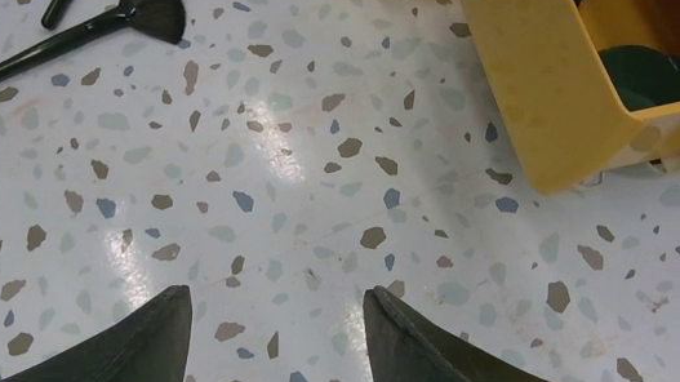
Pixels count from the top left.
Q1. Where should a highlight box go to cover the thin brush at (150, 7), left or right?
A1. Left

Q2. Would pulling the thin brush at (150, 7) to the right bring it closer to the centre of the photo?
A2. Yes

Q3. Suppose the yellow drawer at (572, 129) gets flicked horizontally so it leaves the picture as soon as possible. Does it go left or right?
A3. Right

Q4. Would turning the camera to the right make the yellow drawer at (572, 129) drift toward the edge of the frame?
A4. No

